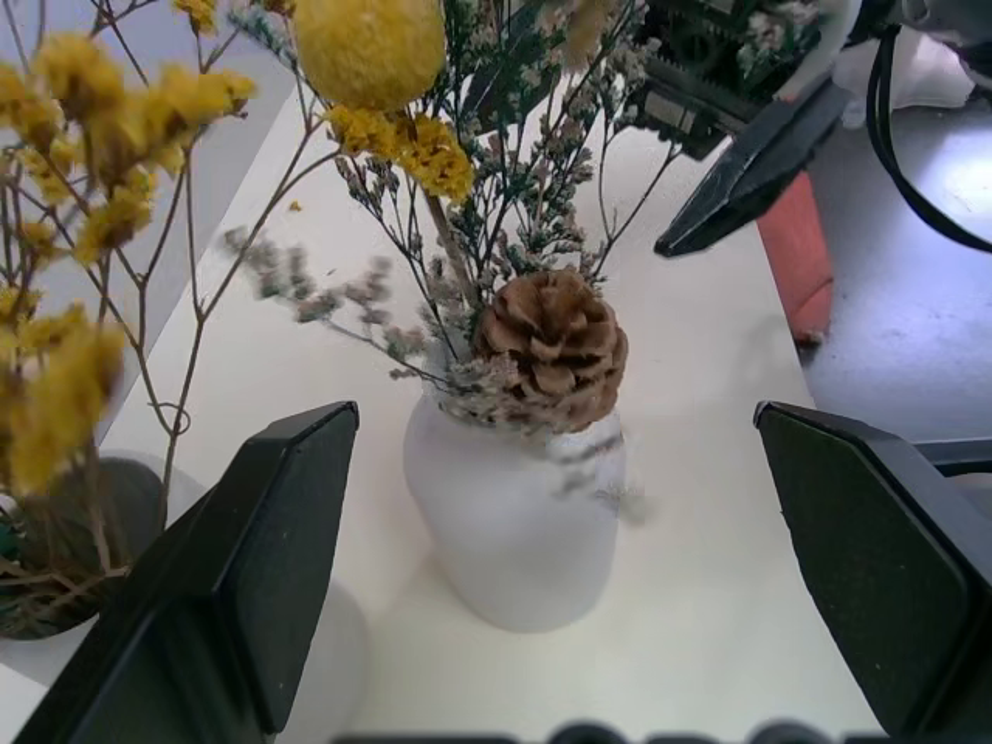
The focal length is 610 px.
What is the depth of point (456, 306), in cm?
17.4
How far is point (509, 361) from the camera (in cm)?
16.0
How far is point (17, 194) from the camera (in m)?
0.129
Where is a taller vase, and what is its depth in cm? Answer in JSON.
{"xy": [521, 518], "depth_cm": 21.8}
